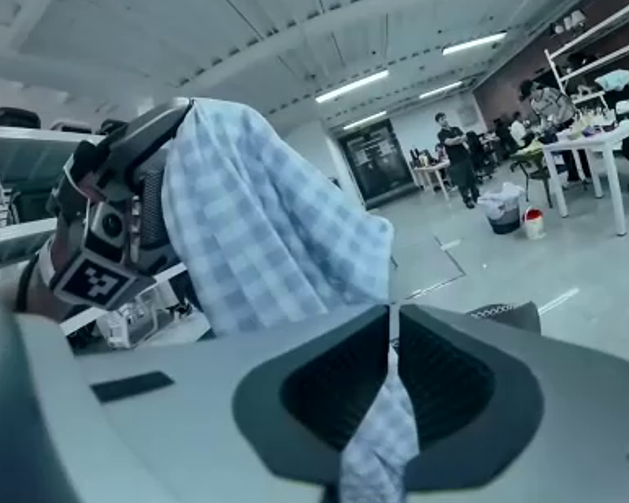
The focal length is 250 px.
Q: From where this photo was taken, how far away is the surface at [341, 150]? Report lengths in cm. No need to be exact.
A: Looks like 485 cm.
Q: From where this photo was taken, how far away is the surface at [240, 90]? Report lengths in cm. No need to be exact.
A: Looks like 317 cm.
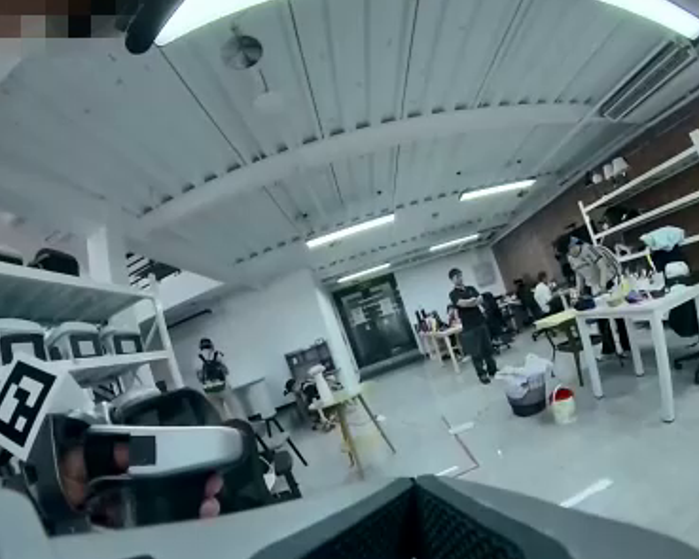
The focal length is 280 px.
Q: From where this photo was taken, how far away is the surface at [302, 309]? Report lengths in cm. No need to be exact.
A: Looks like 499 cm.
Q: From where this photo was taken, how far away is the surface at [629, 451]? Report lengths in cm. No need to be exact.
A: Looks like 92 cm.
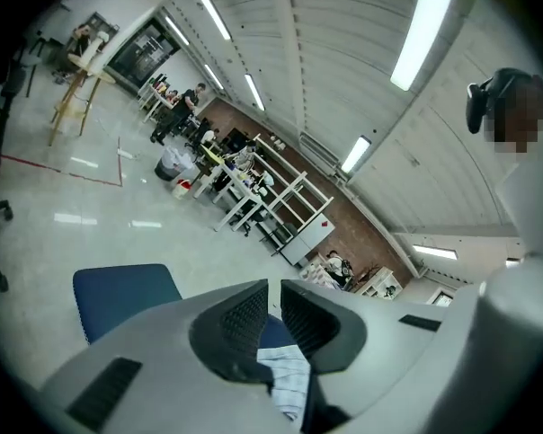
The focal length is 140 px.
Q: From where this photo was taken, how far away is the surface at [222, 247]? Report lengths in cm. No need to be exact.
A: Looks like 181 cm.
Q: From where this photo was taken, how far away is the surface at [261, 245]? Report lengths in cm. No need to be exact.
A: Looks like 298 cm.
